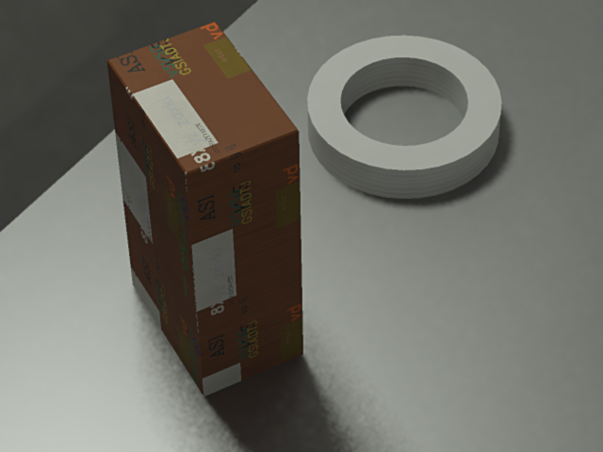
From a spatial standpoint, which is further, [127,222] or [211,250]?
[127,222]

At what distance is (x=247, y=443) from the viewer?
105.5 centimetres

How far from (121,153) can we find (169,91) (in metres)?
0.071

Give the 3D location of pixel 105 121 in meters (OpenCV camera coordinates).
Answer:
(-0.153, -0.081, 1.565)

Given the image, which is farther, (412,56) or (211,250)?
(412,56)

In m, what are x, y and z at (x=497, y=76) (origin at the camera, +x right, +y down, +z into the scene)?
(0.122, -0.092, 1.242)

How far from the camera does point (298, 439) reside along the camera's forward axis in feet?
3.466

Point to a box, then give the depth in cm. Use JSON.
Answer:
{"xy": [210, 204], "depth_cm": 97.3}

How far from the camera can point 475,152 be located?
1168 mm

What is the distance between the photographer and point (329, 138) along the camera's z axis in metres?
1.173

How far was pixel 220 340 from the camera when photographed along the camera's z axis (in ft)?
3.443

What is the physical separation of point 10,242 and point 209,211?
0.217 m

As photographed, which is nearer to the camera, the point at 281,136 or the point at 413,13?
the point at 281,136

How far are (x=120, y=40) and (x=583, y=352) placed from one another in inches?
22.29

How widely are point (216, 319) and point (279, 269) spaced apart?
42 millimetres

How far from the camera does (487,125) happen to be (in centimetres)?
117.9

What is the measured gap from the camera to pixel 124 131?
3.354 ft

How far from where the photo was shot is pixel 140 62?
1.001 meters
